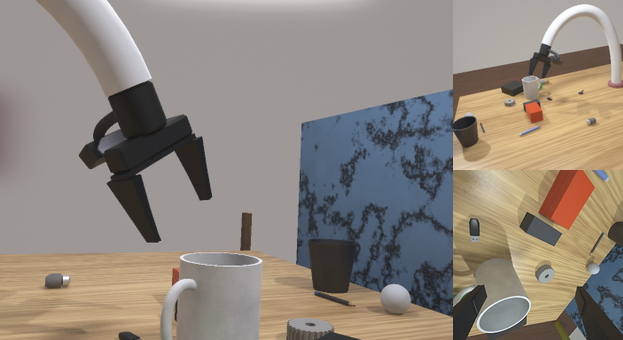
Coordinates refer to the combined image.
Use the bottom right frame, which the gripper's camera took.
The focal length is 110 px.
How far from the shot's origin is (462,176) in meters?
0.147

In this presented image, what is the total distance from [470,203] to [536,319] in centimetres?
45.8

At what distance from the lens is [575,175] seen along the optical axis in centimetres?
16.6

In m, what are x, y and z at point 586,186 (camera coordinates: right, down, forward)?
(0.084, -0.117, 0.185)

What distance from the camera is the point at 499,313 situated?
20.9 centimetres

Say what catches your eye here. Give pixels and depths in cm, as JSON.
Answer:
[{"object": "mug", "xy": [498, 291], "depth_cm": 15.9}, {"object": "USB stick", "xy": [474, 229], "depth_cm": 17.7}, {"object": "block", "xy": [539, 229], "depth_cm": 20.0}, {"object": "gear", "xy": [544, 271], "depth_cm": 29.0}, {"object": "ball", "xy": [593, 268], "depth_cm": 38.9}, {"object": "pen", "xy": [597, 243], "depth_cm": 36.4}]

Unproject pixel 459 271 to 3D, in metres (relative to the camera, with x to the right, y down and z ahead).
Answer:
(-0.151, 0.032, 0.209)

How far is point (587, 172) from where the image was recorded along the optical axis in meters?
0.226

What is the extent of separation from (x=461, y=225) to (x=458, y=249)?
45mm

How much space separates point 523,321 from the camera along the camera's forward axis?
32.8 cm

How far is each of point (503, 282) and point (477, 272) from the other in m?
0.078

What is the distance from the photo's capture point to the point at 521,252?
251mm

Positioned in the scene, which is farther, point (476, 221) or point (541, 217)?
point (541, 217)

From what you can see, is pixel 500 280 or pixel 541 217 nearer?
pixel 500 280

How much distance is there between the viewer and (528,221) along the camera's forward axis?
19.4cm

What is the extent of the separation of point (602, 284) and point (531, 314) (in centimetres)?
40.4

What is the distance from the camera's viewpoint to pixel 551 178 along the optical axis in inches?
7.89
